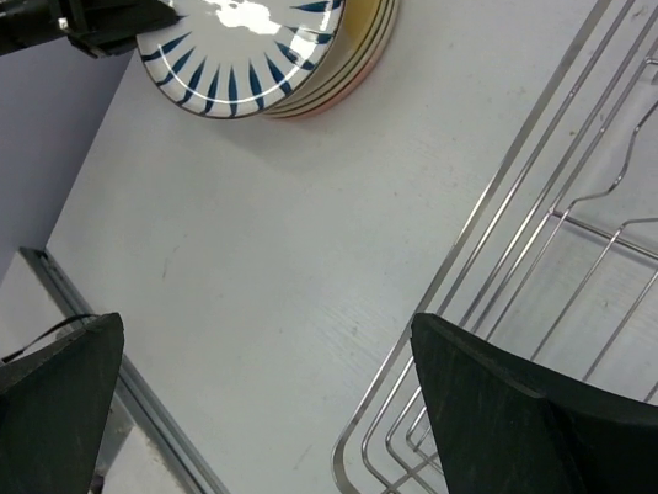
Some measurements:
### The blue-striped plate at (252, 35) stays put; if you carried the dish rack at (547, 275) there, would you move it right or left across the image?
left

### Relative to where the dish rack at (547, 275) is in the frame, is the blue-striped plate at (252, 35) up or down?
up

